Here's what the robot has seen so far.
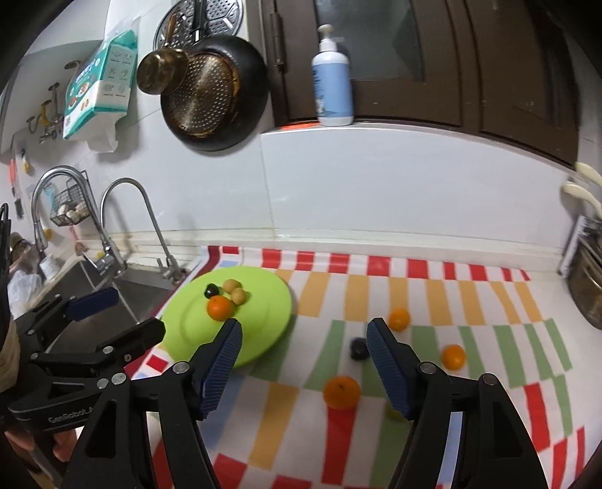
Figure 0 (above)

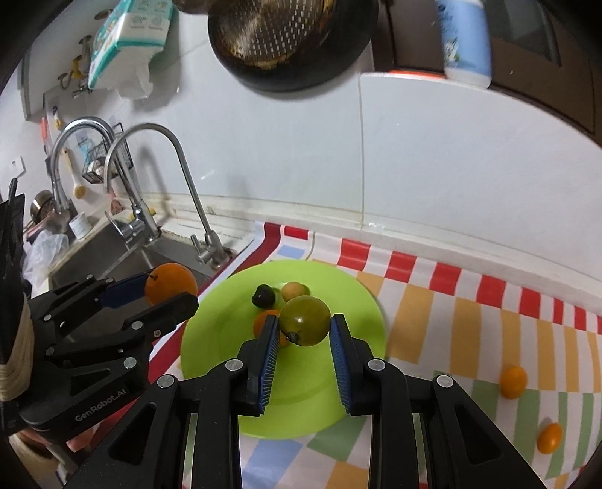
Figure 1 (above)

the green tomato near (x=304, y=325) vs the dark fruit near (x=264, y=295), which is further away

The dark fruit is farther.

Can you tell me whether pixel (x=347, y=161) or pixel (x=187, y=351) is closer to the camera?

Pixel (x=187, y=351) is in front.

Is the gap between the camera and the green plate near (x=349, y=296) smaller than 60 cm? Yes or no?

Yes

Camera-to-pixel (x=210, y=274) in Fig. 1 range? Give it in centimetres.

Its depth is about 36.4 cm.

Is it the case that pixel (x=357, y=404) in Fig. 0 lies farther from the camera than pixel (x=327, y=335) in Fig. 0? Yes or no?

No

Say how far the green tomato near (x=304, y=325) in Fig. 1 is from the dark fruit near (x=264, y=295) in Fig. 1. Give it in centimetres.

They're about 15.5 cm apart.

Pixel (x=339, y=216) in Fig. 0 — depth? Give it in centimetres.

I'd say 40.7 cm.

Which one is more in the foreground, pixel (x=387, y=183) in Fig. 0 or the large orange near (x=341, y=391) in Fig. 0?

That would be the large orange near (x=341, y=391) in Fig. 0.

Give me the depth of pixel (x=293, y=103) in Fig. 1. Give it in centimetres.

It's about 24.4 cm away.

